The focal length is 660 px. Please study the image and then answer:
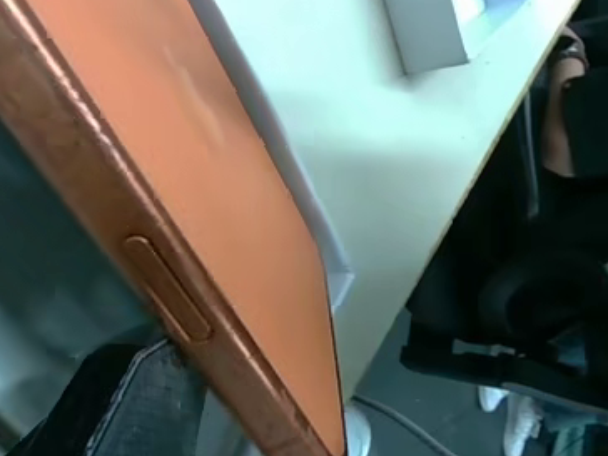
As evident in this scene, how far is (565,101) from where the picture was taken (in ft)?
2.862

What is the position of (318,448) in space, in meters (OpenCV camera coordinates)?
(0.002, 0.029, 0.086)

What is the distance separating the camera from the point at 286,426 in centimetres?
8.2

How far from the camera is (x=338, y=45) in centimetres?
23.5

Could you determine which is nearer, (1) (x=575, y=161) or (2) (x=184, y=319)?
(2) (x=184, y=319)

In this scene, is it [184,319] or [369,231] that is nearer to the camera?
[184,319]

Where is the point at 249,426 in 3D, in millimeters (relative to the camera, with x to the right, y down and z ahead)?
(-7, 25, 82)

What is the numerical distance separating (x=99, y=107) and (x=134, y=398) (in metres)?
0.030

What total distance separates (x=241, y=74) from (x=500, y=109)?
7.96 inches

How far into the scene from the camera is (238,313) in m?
0.078

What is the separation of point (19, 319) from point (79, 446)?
0.061 metres

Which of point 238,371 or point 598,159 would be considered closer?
point 238,371

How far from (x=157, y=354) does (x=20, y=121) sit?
29mm

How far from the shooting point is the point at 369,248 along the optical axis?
0.240 m

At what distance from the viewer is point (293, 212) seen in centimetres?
15.3

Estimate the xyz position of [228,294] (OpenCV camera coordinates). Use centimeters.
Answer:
(-0.9, 0.8, 7.8)

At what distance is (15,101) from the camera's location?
64 millimetres

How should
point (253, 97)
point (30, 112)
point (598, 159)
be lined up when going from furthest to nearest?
point (598, 159), point (253, 97), point (30, 112)

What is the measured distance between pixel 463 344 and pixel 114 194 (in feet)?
3.114

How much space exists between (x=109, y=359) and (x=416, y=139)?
0.707 feet

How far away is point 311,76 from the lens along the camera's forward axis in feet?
0.728

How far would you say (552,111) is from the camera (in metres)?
0.885

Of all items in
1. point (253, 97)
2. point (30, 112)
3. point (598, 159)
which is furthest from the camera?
point (598, 159)
